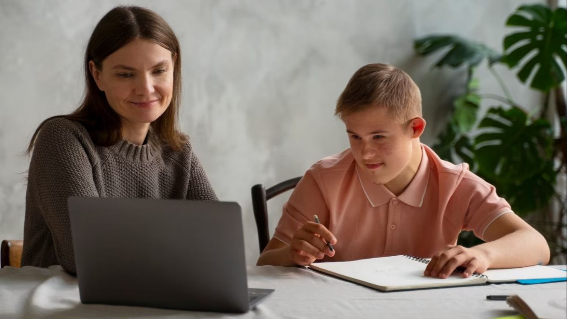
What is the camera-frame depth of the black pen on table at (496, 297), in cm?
217.4
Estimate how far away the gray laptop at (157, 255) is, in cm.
213.2
